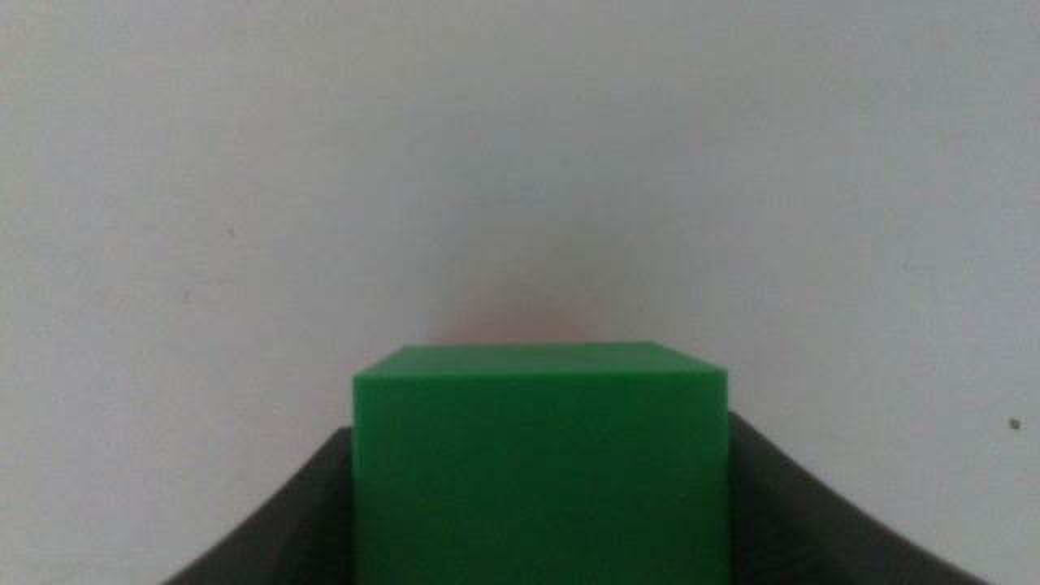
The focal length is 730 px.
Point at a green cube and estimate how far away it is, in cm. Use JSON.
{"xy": [543, 449], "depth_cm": 10.7}
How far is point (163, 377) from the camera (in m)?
0.195
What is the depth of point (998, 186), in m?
0.215
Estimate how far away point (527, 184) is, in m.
0.208
